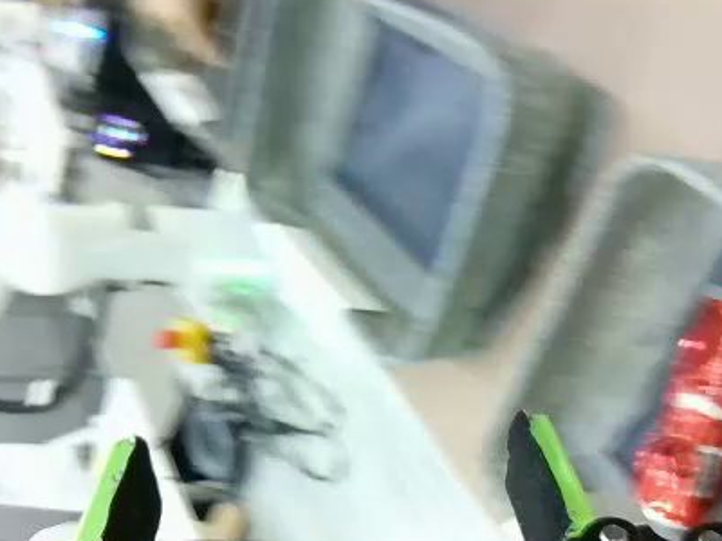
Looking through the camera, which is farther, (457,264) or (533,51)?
(533,51)

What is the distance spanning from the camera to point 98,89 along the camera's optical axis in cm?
207.8

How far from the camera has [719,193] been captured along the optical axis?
251mm

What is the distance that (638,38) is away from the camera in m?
0.391

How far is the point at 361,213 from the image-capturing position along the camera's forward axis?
605mm

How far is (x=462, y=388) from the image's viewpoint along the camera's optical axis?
51.3cm

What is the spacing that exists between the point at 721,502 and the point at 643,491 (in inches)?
1.96

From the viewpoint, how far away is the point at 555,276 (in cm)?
44.5

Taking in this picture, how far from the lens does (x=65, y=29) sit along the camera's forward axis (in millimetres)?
1727

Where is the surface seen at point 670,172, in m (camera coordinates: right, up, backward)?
(0.146, 0.047, -0.287)

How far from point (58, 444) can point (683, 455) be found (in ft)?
3.854

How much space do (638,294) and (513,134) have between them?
115 mm

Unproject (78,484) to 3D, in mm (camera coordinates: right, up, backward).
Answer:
(-457, -349, -971)

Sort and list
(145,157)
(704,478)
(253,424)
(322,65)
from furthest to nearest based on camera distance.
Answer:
(145,157) → (253,424) → (322,65) → (704,478)

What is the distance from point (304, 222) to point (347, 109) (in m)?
0.116

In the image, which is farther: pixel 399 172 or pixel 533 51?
pixel 399 172

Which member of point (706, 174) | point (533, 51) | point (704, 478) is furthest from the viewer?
point (533, 51)

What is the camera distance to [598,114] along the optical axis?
0.410 metres

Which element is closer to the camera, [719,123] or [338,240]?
[719,123]

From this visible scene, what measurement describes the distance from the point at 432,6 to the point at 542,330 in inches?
12.79

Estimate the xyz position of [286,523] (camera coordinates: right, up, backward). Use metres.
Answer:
(-0.111, -0.388, -0.956)

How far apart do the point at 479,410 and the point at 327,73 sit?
1.089 ft

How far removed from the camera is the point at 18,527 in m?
2.794
